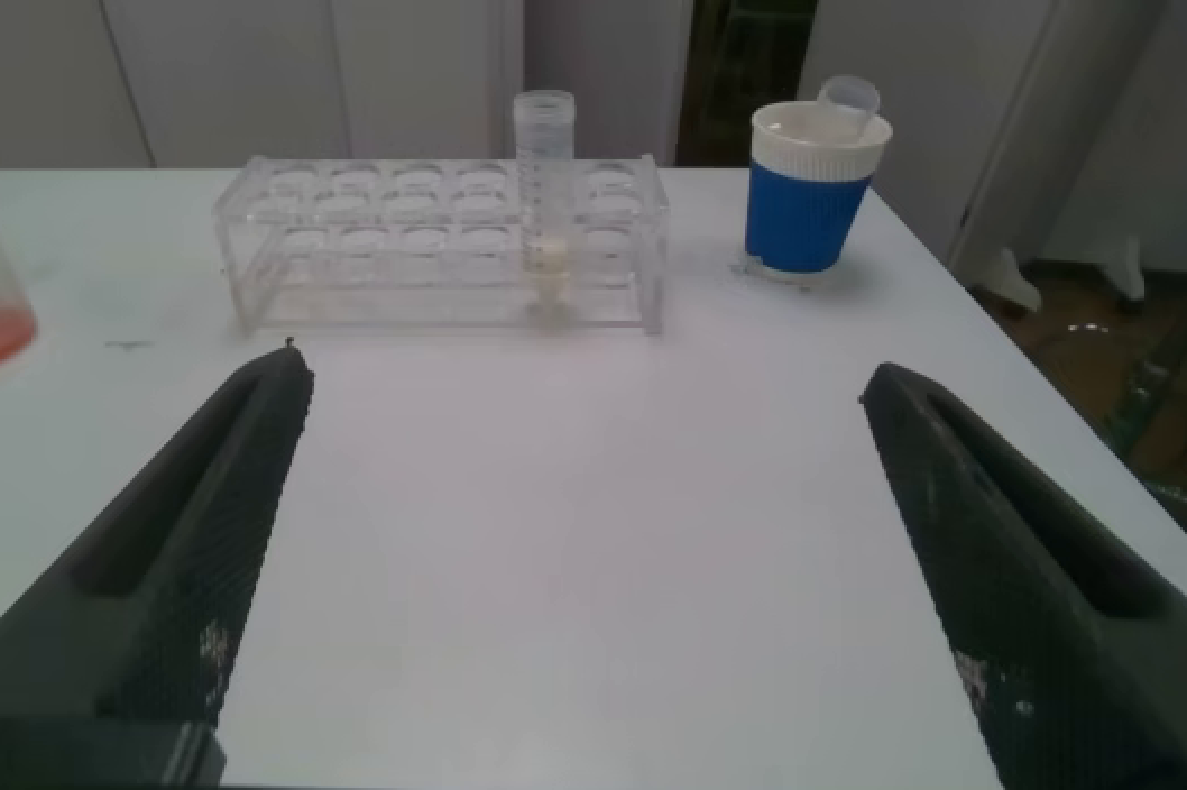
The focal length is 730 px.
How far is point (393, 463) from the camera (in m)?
0.33
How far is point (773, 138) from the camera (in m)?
0.41
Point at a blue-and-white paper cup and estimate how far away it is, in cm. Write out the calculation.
Location: (808, 176)
Edge pixels: (750, 188), (862, 195)
Apparent size = √((862 - 750)² + (195 - 188)²) = 112 px
True size ≈ 6.3 cm
Distance = focal length × true size / apparent size = 730 × 6.3 / 112 = 41.1 cm
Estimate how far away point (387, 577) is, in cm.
28.3
